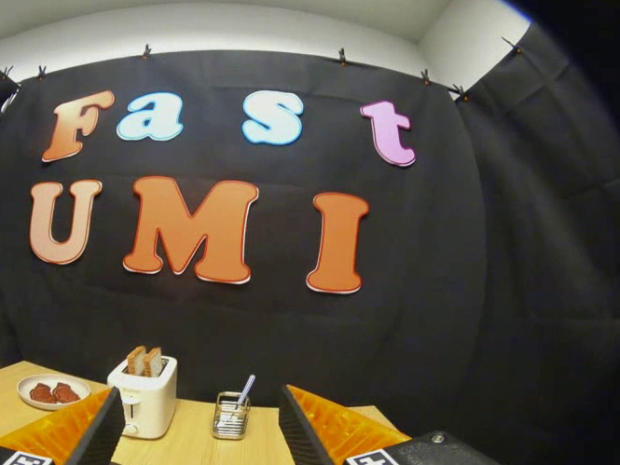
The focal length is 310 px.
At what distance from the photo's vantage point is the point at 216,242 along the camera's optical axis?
0.706 m

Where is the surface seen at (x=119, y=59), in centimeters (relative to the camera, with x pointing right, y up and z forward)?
(-69.2, 89.6, 91.8)

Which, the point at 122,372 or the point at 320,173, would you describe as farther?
the point at 320,173

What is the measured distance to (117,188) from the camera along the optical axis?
0.722 meters

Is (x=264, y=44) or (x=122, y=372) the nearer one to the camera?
(x=122, y=372)

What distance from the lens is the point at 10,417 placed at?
26.4cm

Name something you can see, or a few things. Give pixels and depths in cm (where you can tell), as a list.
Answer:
- white plate (51, 392): 42.0 cm
- small wire holder (231, 416)
- white toaster (145, 397): 39.0 cm

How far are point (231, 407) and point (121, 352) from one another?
364 mm

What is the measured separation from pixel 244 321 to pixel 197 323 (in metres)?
0.117

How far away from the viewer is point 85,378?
1.943 feet

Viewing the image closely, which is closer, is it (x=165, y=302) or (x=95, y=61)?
(x=165, y=302)

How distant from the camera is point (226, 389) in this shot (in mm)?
641

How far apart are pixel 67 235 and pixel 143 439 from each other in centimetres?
68.5

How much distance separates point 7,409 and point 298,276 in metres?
0.781

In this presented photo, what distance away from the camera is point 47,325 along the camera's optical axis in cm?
61.0

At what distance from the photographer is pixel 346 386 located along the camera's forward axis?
694mm

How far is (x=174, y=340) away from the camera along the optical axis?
647mm

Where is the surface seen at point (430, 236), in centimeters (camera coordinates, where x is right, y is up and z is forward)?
(35.1, -0.2, 83.4)
